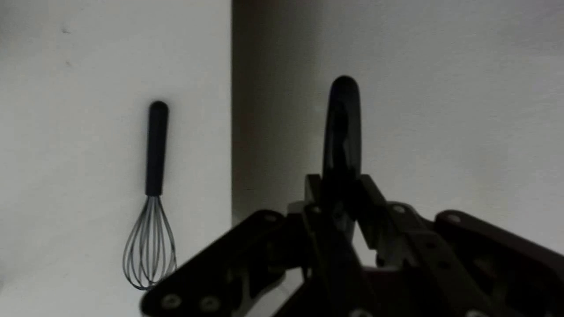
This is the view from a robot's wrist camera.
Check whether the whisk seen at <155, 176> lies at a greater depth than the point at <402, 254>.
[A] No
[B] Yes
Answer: B
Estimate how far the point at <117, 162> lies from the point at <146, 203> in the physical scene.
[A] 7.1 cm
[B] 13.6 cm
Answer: A
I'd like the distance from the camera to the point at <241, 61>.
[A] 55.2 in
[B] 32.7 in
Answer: B
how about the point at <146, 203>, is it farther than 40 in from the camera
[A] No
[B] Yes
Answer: A
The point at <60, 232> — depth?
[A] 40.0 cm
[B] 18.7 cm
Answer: A
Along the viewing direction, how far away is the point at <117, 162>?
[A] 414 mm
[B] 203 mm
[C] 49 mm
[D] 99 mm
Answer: A
